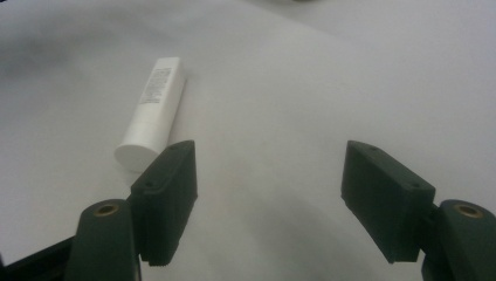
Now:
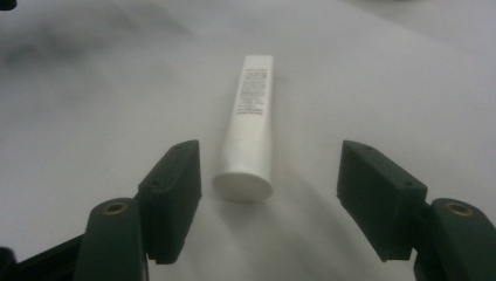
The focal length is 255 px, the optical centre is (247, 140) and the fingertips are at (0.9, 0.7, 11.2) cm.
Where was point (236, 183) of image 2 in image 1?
[135, 154]
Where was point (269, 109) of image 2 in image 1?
[169, 99]
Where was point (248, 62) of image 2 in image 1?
[158, 64]
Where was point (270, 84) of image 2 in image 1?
[172, 80]
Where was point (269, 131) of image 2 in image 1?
[166, 115]
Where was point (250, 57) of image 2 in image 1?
[161, 60]
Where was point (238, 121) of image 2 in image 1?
[140, 108]
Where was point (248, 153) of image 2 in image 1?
[142, 131]
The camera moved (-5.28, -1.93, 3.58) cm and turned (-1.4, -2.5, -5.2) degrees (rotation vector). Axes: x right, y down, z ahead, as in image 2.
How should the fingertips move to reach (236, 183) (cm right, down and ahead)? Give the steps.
In image 1: (135, 154)
Lens distortion: small
With the camera's turn undone = (135, 154) rotated by (1.4, 2.5, 5.2) degrees = (148, 138)
Shift in x = 148 - 236 = -88 px
Pixels from centre = 148 - 247 = -99 px
Depth = (focal length × move right - pixels from centre × move ahead) / shift = (255 × (-5.28) - (-99) × 3.58) / (-88) = (-1346.4 - (-354.42)) / (-88) = -991.98 / (-88) = 11.3 cm
Right of the camera = (x - centre x) × depth / focal length = (236 - 247) × 11.3 / 255 = -0.5 cm
Down from the camera = (y - centre y) × depth / focal length = (183 - 140) × 11.3 / 255 = 1.9 cm
From the fingertips = (right, down, depth) - fingertips = (-0.5, 1.9, 11.3) - (0.9, 0.7, 11.2) = (-1.4, 1.2, 0.1) cm
Between the fingers? maybe
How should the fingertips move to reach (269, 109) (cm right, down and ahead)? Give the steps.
In image 1: (169, 99)
Lens distortion: small
With the camera's turn undone = (169, 99) rotated by (1.4, 2.5, 5.2) degrees = (185, 87)
Shift in x = 185 - 269 = -84 px
Pixels from centre = 185 - 247 = -62 px
Depth = (focal length × move right - pixels from centre × move ahead) / shift = (255 × (-5.28) - (-62) × 3.58) / (-84) = (-1346.4 - (-221.96)) / (-84) = -1124.44 / (-84) = 13.4 cm
Right of the camera = (x - centre x) × depth / focal length = (269 - 247) × 13.4 / 255 = 1.2 cm
Down from the camera = (y - centre y) × depth / focal length = (109 - 140) × 13.4 / 255 = -1.6 cm
From the fingertips = (right, down, depth) - fingertips = (1.2, -1.6, 13.4) - (0.9, 0.7, 11.2) = (0.3, -2.3, 2.2) cm
Between the fingers? no
